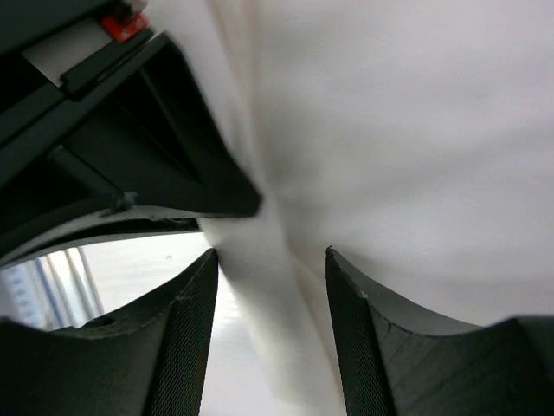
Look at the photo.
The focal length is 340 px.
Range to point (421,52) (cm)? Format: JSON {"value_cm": 12}
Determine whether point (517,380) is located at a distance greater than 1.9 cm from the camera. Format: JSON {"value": true}
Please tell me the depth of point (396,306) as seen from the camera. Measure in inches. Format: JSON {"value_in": 4}
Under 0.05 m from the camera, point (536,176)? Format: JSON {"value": false}
